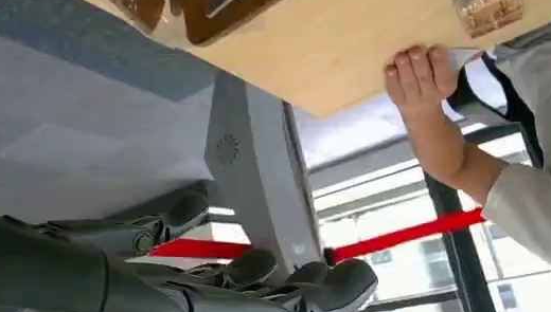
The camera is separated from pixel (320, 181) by 3.76 m.
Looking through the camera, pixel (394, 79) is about 0.58 m away.
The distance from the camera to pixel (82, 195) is 3.13 m.
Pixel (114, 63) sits 1.75 m from the camera.
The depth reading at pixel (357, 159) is 3.64 m.
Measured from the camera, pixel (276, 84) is 0.55 m away.
